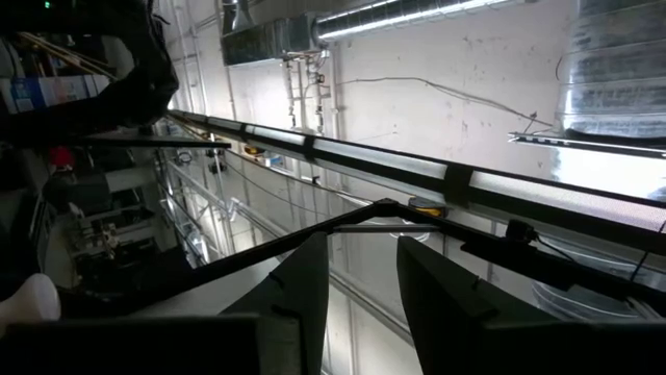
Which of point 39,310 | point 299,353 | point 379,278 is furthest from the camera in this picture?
point 379,278

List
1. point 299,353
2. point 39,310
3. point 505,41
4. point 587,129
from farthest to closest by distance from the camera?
point 505,41 > point 587,129 > point 39,310 > point 299,353

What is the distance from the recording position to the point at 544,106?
187.0cm

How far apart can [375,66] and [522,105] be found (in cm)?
128.1

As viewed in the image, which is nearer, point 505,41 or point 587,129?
point 587,129

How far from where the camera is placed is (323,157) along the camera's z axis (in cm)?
224.5

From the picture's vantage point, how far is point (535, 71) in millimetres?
1874

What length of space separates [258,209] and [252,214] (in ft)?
0.344

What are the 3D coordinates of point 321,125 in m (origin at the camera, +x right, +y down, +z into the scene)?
(-0.151, -0.656, 3.417)

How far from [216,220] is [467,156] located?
426.8 cm

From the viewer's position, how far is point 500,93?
2.056 m

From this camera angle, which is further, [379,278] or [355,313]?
[355,313]

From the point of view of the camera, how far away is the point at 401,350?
3.408 m

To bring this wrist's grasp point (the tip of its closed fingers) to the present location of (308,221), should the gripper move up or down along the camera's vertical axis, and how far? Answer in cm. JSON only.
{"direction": "down", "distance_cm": 31.6}

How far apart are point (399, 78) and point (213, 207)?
3861 mm

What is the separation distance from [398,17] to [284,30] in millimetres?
1295

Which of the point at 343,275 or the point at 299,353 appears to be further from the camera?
the point at 343,275

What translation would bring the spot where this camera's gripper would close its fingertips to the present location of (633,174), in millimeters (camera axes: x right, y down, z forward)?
(1069, -77, 1100)

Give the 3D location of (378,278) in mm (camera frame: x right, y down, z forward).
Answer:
(435, 907, 3468)

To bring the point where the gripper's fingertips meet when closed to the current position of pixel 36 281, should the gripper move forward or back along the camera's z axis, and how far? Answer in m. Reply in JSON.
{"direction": "forward", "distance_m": 0.457}

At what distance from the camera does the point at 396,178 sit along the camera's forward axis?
172.3cm

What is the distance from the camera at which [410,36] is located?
8.207 feet

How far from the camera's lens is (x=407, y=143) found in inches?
107.03

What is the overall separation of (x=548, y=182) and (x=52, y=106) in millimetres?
1393

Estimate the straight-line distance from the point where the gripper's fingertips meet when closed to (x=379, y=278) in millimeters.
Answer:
3485

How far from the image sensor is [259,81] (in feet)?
13.532

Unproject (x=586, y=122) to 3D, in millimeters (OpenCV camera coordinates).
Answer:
(1010, -274, 1344)
